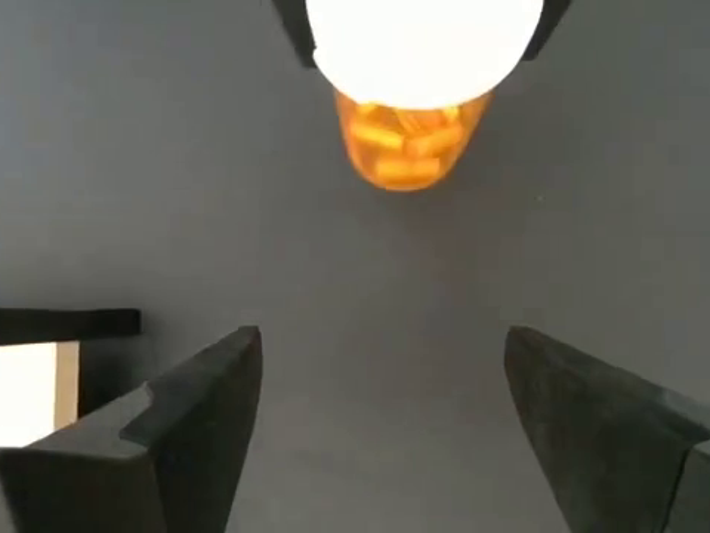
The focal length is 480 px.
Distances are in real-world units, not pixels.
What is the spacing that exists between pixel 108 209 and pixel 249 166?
0.219 feet

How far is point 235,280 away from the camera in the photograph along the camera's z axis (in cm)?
19.7

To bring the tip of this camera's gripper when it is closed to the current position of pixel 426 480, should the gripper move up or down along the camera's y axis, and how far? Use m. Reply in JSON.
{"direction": "down", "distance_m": 0.060}

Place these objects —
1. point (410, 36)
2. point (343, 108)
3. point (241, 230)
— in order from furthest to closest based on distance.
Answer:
point (241, 230)
point (343, 108)
point (410, 36)

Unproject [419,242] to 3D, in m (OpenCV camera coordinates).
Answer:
(0.025, -0.010, 0.189)

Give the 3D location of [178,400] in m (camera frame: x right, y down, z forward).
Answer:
(-0.026, 0.020, 0.070)

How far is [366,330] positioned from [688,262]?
0.120 meters

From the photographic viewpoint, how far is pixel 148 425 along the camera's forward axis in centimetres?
6.3

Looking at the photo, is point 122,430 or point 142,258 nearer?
point 122,430

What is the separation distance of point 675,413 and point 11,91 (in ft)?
0.909

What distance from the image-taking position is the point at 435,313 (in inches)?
7.30

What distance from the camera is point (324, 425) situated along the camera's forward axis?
186mm

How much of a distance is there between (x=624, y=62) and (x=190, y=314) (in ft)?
0.651

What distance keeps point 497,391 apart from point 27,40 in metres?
0.263

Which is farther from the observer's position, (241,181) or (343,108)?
(241,181)

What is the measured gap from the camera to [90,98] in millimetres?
214

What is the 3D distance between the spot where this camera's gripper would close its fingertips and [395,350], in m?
0.078

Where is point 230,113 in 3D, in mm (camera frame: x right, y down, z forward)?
(-54, -66, 204)

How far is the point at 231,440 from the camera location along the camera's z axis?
8.6cm

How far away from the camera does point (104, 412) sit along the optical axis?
67 millimetres

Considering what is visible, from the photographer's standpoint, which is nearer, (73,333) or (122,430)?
(122,430)

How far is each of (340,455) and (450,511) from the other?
45 millimetres

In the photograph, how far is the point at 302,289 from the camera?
193 mm

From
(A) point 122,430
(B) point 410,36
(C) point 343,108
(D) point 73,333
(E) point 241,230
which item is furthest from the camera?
(E) point 241,230

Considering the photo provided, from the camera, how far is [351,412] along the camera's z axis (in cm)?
18.5

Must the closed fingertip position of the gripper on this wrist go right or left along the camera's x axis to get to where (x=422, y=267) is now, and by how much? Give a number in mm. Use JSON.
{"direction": "right", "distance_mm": 20}

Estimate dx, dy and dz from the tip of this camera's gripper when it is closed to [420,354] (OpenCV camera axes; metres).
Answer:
(0.019, 0.014, 0.075)
